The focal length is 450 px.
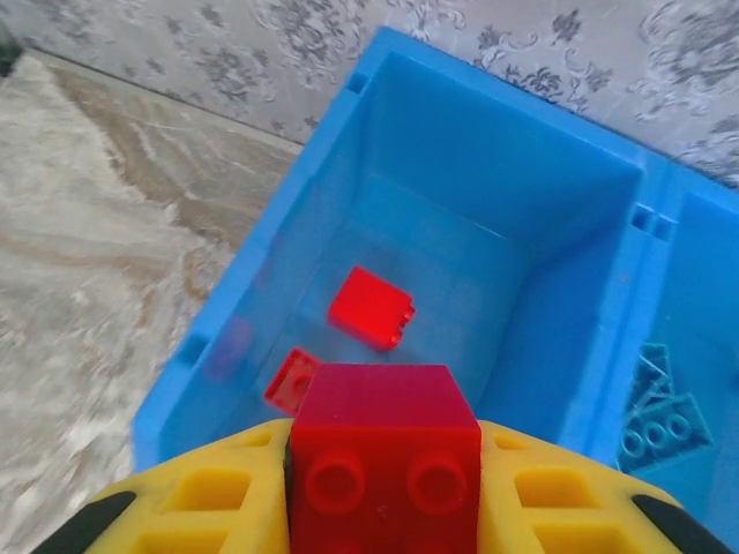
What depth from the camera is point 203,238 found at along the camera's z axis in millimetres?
293

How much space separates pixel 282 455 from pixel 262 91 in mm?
273

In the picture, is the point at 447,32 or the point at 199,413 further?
the point at 447,32

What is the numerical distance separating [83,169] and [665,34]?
0.332 metres

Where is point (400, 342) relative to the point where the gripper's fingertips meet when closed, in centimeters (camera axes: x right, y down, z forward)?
(1.4, 0.5, 18.9)

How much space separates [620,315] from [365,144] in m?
0.155

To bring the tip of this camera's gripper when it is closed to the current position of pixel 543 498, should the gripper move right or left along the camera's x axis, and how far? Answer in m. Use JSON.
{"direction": "right", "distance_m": 0.023}

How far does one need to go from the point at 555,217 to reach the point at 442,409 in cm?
21.7

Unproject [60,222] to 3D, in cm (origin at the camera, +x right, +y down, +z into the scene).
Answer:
(-20.0, -3.5, 28.5)

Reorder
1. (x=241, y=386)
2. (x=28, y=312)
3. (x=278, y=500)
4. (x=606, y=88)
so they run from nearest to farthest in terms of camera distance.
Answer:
(x=278, y=500)
(x=606, y=88)
(x=241, y=386)
(x=28, y=312)

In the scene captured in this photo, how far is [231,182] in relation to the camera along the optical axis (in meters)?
0.306

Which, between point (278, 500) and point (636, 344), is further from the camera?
point (636, 344)

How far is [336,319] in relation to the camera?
0.256 m

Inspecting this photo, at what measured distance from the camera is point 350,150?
22.9cm

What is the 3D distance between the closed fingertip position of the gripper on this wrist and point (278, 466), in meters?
0.029

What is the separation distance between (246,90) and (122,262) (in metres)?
0.137

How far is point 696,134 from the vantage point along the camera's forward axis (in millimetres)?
214

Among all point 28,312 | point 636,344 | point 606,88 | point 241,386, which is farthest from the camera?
point 28,312

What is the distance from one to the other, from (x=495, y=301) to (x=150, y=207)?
23.4cm

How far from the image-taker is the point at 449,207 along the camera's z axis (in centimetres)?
30.2

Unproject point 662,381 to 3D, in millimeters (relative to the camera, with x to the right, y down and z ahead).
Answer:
(172, 62, 269)

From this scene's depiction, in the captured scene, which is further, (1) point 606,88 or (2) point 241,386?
(2) point 241,386

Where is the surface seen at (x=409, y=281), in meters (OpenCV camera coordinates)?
(0.022, 0.002, 0.295)

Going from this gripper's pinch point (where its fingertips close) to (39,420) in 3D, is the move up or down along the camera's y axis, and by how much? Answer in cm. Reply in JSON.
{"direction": "down", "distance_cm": 4.5}

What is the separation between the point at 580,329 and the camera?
0.640 feet

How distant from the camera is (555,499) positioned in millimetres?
64

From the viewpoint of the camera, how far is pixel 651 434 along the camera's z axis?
263mm
